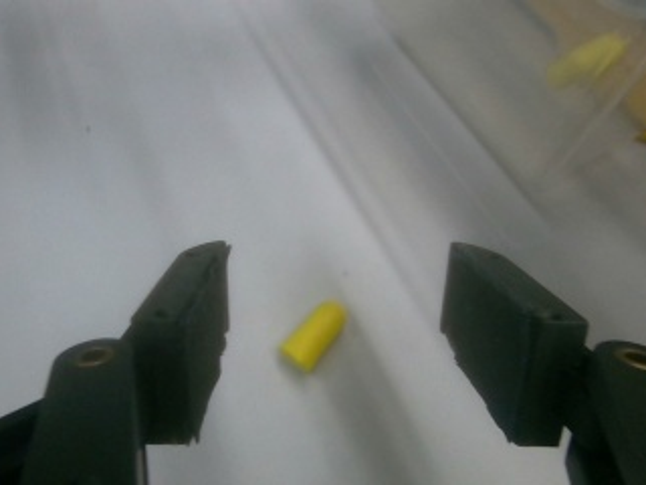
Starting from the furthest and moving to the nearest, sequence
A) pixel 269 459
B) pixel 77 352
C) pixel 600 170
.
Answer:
1. pixel 600 170
2. pixel 269 459
3. pixel 77 352

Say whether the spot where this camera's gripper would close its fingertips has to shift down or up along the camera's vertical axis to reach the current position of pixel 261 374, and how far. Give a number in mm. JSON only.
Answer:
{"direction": "down", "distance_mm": 35}

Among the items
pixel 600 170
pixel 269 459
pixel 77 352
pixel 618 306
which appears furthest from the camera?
pixel 600 170

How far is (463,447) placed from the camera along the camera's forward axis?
0.445 ft

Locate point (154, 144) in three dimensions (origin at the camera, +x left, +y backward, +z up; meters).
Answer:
(0.071, -0.180, 0.041)

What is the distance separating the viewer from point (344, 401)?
0.458 feet

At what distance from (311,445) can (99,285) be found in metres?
0.092

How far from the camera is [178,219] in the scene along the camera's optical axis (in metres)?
0.165

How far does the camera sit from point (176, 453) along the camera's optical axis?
5.18 inches

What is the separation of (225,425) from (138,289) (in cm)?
5.6

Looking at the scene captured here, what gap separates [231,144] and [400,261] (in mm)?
84

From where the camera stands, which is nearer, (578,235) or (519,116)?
(578,235)

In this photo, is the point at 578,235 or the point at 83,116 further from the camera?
the point at 83,116

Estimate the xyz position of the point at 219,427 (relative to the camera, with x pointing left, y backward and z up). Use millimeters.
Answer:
(33, -135, -58)

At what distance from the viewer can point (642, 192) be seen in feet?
0.570

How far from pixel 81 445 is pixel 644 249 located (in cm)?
18.6

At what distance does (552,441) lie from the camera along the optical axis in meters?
0.074

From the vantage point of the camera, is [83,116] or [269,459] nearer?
[269,459]

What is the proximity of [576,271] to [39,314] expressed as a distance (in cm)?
19.1

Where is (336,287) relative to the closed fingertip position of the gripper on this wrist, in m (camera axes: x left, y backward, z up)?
(-0.003, -0.042, -0.007)

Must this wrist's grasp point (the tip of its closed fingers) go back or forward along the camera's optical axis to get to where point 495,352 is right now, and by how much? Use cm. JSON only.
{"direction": "back", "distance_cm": 3.2}

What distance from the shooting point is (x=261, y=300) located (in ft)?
0.500

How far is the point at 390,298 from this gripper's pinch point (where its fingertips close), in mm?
48

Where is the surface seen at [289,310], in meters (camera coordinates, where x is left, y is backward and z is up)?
(0.012, -0.151, -0.023)

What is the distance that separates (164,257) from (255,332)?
44 mm

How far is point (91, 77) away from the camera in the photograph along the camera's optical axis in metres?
0.196

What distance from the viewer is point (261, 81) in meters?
0.196
